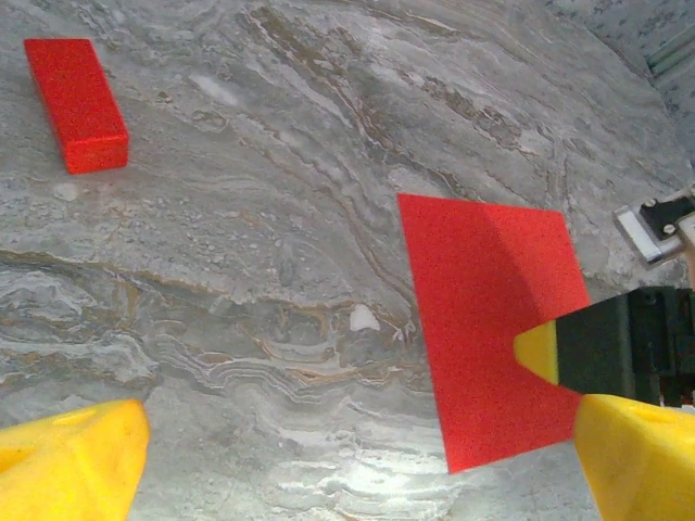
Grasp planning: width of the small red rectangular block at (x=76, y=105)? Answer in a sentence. It's about 3.1 centimetres across.
